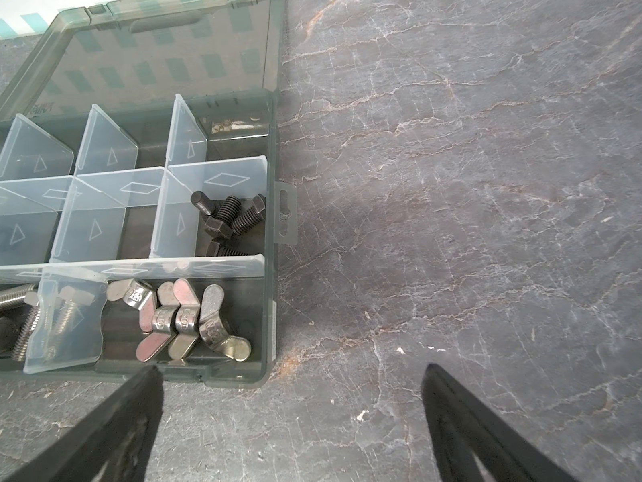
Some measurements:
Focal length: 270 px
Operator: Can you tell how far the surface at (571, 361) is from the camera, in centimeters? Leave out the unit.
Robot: 19.2
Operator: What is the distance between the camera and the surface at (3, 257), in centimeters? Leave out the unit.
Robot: 18.7
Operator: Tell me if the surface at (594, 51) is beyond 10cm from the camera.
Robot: yes
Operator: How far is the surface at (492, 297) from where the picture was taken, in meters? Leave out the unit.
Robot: 0.205
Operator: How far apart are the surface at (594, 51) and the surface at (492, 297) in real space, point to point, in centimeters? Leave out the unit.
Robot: 23.9
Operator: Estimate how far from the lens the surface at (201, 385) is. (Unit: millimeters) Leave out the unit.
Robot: 191
